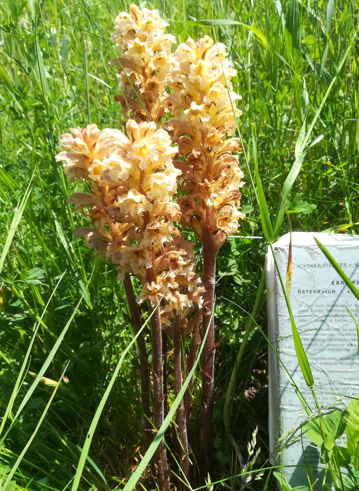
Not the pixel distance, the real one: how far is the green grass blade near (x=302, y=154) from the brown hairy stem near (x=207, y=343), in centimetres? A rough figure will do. 18 cm
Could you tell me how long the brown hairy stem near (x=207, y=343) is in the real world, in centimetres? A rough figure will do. 21 cm
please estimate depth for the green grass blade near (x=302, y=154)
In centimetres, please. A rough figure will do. 46 cm
